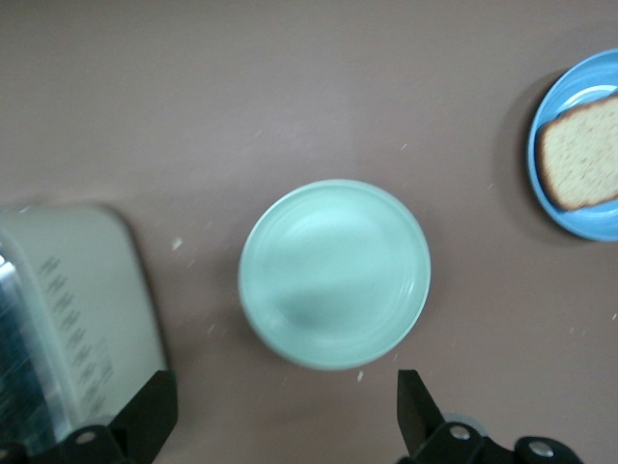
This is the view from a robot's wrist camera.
The mint-green plate seen at (335, 271) measures 201 mm across.
The Euclidean distance from the blue plate seen at (591, 81) to the mint-green plate seen at (335, 271) measures 339 mm.
